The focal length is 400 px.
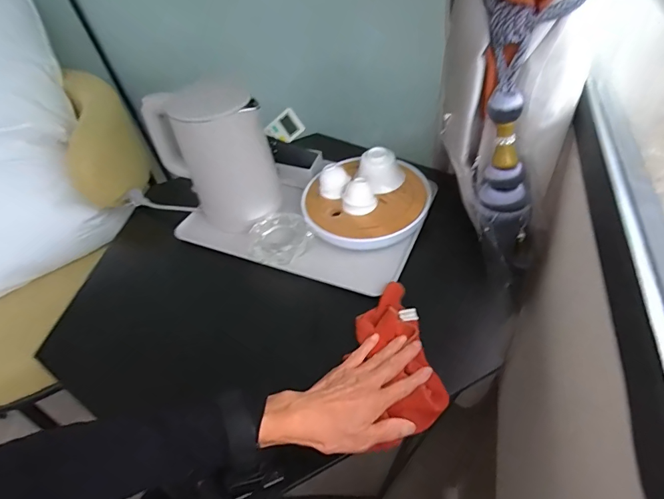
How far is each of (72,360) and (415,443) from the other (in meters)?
0.76

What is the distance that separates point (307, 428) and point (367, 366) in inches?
4.15

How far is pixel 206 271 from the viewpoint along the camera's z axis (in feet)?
2.34

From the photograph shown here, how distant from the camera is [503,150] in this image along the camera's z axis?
503mm

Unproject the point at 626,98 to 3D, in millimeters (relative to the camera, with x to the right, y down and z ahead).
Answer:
(327, -166, 410)

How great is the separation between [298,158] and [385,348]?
44.7cm

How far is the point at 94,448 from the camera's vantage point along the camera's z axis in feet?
1.19

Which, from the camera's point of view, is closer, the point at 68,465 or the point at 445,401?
the point at 68,465

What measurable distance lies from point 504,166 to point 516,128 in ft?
0.17

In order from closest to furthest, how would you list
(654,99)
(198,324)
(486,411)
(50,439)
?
1. (50,439)
2. (654,99)
3. (198,324)
4. (486,411)

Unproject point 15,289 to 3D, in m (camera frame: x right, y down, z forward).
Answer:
(-0.685, 0.085, 0.964)

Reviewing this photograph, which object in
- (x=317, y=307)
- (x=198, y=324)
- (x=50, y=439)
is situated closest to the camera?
(x=50, y=439)

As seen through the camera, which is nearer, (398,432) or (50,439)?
(50,439)

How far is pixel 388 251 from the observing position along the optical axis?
2.153 feet

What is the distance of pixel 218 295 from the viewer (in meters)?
0.71

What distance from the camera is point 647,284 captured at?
0.868ft

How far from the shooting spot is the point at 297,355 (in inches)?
24.62

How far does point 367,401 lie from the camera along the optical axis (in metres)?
0.43

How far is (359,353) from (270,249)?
0.830 feet

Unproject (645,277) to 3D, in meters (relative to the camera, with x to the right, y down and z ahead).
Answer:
(0.225, 0.021, 0.269)

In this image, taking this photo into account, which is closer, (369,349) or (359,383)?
(359,383)

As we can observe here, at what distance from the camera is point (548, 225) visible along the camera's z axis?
0.56 meters

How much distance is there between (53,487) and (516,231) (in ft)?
1.83
